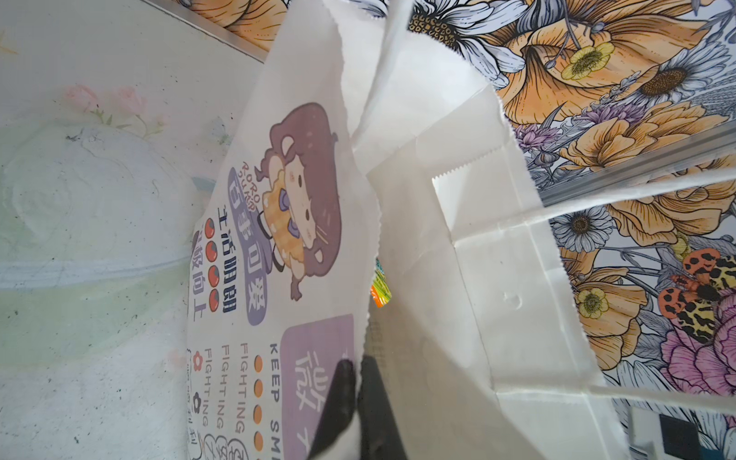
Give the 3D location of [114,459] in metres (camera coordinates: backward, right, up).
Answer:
(-0.238, -0.190, -0.159)

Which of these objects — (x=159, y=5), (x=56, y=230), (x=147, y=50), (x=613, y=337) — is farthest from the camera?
(x=613, y=337)

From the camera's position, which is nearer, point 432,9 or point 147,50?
point 147,50

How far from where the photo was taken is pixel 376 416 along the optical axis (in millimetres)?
74

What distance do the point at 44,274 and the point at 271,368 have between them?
22.6cm

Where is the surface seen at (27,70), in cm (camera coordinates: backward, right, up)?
(-25.5, -30.7, 13.4)

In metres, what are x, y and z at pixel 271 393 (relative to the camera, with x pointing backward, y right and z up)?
(-0.150, -0.046, -0.071)

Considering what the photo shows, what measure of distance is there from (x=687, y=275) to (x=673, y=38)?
0.408 meters

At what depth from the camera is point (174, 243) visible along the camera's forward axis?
0.961ft

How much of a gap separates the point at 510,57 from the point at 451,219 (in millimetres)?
368

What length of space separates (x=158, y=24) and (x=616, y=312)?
0.915m

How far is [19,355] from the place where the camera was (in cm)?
22.0

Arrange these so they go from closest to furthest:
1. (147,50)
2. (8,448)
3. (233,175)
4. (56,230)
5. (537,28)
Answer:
(233,175)
(8,448)
(56,230)
(147,50)
(537,28)

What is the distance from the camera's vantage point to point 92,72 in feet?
0.931

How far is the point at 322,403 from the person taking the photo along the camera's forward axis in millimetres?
113

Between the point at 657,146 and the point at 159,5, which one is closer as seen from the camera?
the point at 159,5

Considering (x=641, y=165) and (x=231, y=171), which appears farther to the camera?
(x=641, y=165)

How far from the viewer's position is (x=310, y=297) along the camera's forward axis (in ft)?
0.392

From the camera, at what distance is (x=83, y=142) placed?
10.53 inches

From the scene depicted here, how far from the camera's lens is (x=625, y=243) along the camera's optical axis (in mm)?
679

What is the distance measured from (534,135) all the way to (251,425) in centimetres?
63.6

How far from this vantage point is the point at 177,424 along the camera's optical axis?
26.4 cm

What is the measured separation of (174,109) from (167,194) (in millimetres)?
94
